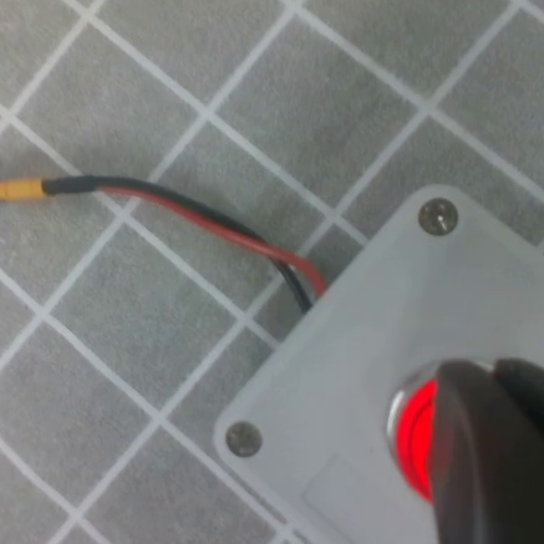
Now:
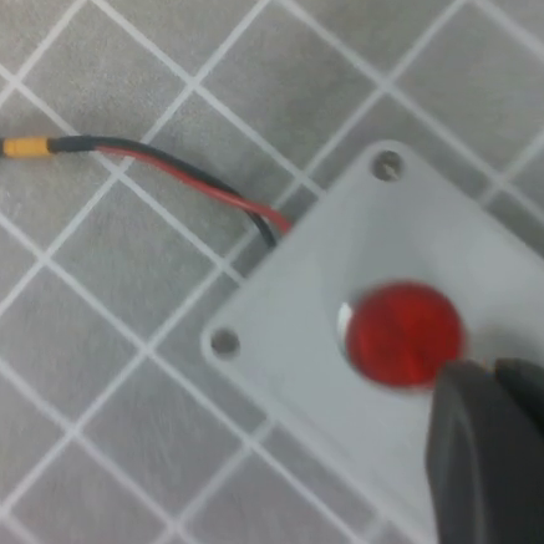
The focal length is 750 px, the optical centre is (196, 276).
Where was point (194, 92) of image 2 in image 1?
[208, 123]
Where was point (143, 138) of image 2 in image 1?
[151, 176]
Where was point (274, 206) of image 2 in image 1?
[303, 250]
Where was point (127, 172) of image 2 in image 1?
[134, 214]
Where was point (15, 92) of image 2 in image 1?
[9, 128]
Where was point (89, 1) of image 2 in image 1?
[89, 26]
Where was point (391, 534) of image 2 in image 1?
out of view
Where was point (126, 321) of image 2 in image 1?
[135, 385]
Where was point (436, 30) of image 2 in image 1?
[487, 44]
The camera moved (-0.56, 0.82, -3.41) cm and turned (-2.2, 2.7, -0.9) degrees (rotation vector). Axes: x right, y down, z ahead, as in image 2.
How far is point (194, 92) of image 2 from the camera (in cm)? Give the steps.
Same point in image 1: (208, 123)
Lens distortion: small
Corrected for the turn = (208, 123) rotated by (2.2, -2.7, 0.9) degrees = (175, 93)
Shift in x = 175 − 194 = -19 px
Pixels from centre = 175 − 196 = -21 px
Depth = (focal length × move right − pixels from centre × move ahead) ÷ shift = (750 × (-0.56) − (-21) × (-3.41)) ÷ (-19) = (-420 − 71.61) ÷ (-19) = -491.61 ÷ (-19) = 25.9 cm
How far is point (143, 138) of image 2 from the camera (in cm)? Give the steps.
Same point in image 1: (151, 176)
Lens distortion: small
Corrected for the turn = (151, 176) rotated by (2.2, -2.7, 0.9) degrees = (117, 145)
Shift in x = 117 − 143 = -26 px
Pixels from centre = 117 − 196 = -79 px
Depth = (focal length × move right − pixels from centre × move ahead) ÷ shift = (750 × (-0.56) − (-79) × (-3.41)) ÷ (-26) = (-420 − 269.39) ÷ (-26) = -689.39 ÷ (-26) = 26.5 cm
